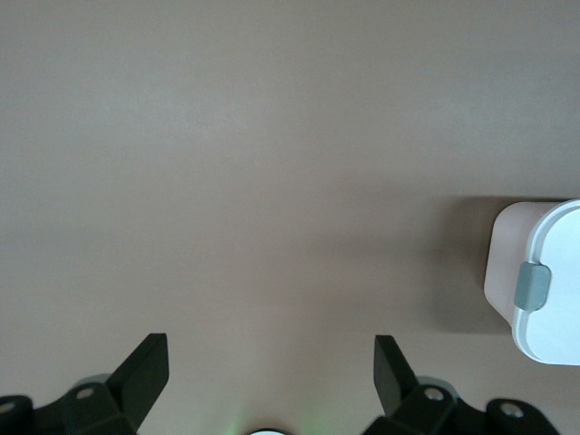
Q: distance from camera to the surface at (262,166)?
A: 0.591 metres, roughly.
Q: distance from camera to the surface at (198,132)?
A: 0.580 metres, roughly.
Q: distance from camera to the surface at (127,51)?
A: 0.552 metres, roughly.
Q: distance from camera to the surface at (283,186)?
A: 0.598 metres, roughly.
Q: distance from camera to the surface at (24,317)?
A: 0.652 metres, roughly.
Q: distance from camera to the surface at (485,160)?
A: 0.588 metres, roughly.
